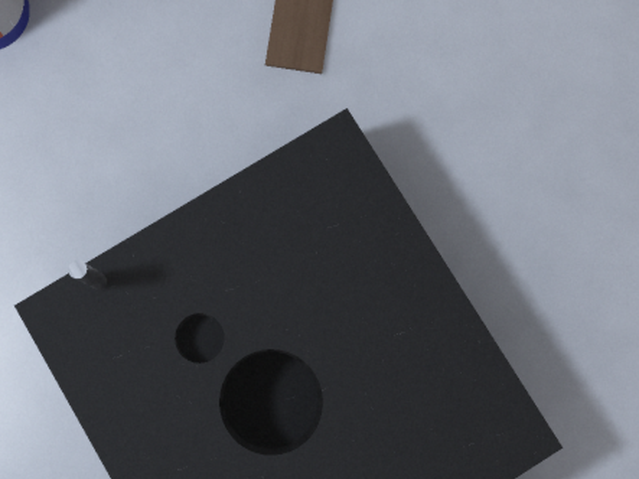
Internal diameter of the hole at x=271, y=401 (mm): 44
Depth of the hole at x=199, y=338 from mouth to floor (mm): 17
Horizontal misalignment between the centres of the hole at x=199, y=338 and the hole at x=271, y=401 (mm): 41
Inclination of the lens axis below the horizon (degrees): 83
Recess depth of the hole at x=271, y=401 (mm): 46
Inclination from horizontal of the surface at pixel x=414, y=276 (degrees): 0
